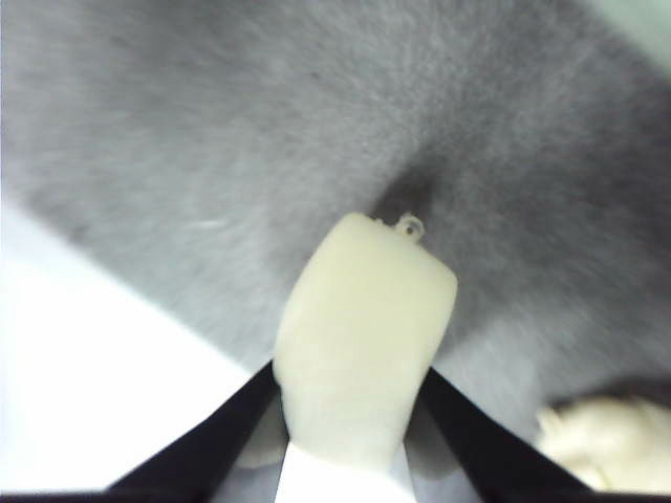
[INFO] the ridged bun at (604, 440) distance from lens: 14.0 cm
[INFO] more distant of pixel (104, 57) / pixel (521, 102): Pixel (104, 57)
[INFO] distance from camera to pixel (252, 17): 12.7 cm
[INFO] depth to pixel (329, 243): 11.5 cm
